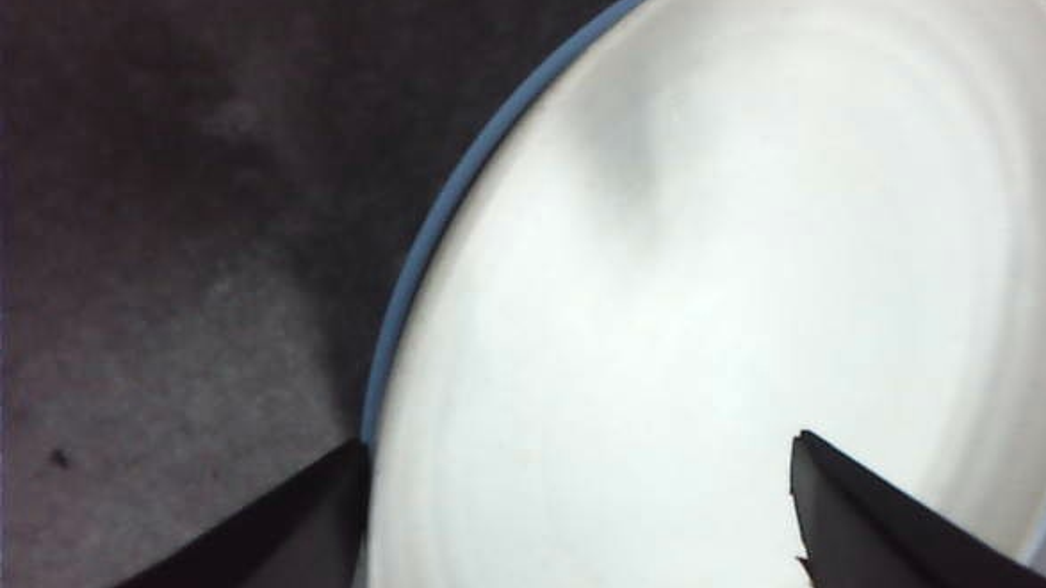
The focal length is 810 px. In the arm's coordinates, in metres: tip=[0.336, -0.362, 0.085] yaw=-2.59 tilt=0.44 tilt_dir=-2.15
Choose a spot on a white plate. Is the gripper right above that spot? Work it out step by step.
White plate: at (813, 200)
Going straight down, the gripper lands at: (508, 381)
Gap right in the picture: about 0.077 m
Gap up in the picture: about 0.031 m
Picture right, in the arm's axes = (cos(yaw), sin(yaw)) = (cos(-2.59), sin(-2.59)) = (-0.852, -0.524)
Picture up, in the arm's axes = (-sin(yaw), cos(yaw)) = (0.524, -0.852)
Move = gap right * picture right + gap up * picture up = 0.077 * (-0.852, -0.524) + 0.031 * (0.524, -0.852) = (-0.049, -0.067) m
Goal = tip + move = (0.336, -0.362) + (-0.049, -0.067) = (0.287, -0.429) m
Distance to move = sqrt((-0.049)^2 + (-0.067)^2) = 0.083 m
Lined up (within 0.02 m)? 0.083 >= 0.02, so no
